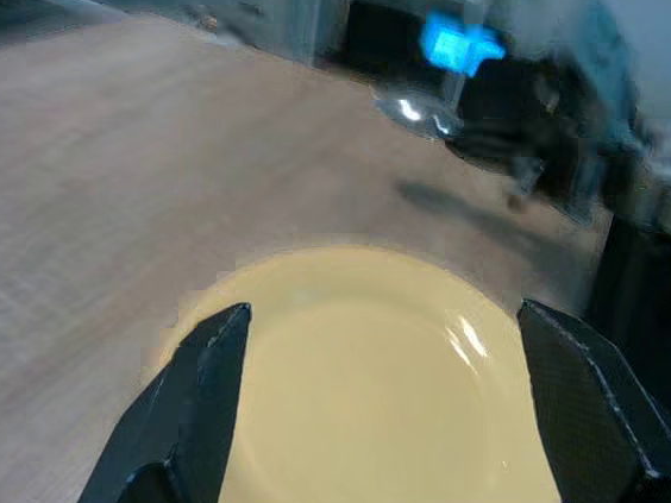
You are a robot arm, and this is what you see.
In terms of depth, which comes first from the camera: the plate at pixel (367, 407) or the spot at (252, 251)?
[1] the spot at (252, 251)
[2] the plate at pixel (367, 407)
[2]

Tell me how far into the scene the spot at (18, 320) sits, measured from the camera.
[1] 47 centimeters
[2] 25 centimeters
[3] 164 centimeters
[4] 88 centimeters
[2]

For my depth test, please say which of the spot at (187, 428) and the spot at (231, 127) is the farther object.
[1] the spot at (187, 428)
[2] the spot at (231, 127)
[2]

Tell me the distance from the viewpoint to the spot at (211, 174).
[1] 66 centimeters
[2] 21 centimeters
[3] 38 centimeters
[3]

